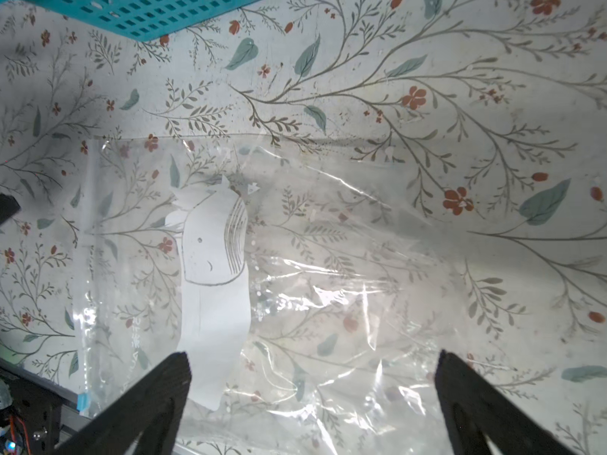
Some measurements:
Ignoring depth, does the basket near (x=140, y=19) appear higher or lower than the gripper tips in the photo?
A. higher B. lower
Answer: A
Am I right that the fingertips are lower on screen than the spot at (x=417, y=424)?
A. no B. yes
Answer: A
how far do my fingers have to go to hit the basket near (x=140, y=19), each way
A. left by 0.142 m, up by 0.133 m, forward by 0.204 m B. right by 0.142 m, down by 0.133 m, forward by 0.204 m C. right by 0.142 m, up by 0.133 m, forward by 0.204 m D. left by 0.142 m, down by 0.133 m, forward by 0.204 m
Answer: A
